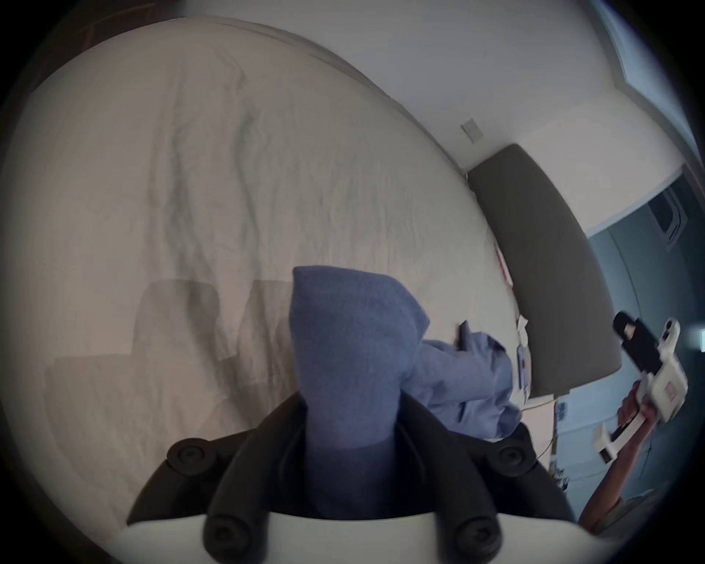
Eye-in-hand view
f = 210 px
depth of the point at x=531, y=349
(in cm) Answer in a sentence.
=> From the viewpoint of this photo, the point at x=531, y=349 is 70.8 centimeters away.
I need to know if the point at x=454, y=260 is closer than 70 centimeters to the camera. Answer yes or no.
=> yes
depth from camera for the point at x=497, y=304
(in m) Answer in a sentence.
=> The point at x=497, y=304 sits 0.518 meters from the camera.
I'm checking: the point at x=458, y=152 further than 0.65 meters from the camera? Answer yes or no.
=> yes
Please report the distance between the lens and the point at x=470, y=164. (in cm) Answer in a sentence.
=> The z-distance from the camera to the point at x=470, y=164 is 121.3 centimeters.
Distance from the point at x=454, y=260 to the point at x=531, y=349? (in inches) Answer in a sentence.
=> The actual distance between the point at x=531, y=349 and the point at x=454, y=260 is close to 31.8 inches.
